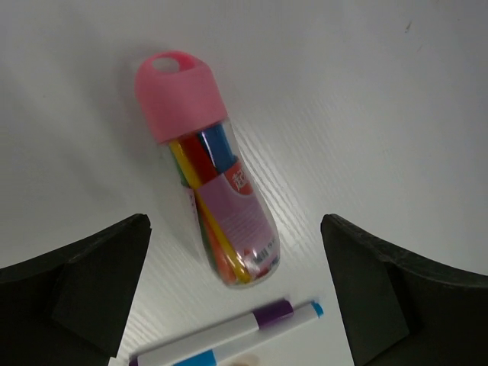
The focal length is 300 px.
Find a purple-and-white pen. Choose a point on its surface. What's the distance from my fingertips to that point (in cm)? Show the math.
Where the fingertips would meet: at (234, 219), depth ~ 14.9 cm
Purple-and-white pen: at (177, 351), depth ~ 20.3 cm
Ahead = object depth - fingertip depth = 20.3 - 14.9 = 5.4 cm
Right of the fingertips ~ -4.1 cm
Down from the fingertips ~ 9.6 cm
Total distance = sqrt(ahead**2 + right**2 + down**2) = sqrt(5.4**2 + (-4.1)**2 + 9.6**2) = 11.8 cm
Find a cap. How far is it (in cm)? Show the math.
Position in the image: (181, 103)
Opposite edges: (141, 107), (213, 78)
Size in the image = sqrt((213 - 141)**2 + (107 - 78)**2) = 78 px
Physical size ~ 3.9 cm
Depth = focal length * physical size / size in the image = 300 * 3.9 / 78 = 15.0 cm
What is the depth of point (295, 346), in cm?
24.5
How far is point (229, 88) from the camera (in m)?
0.185
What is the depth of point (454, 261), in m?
0.295
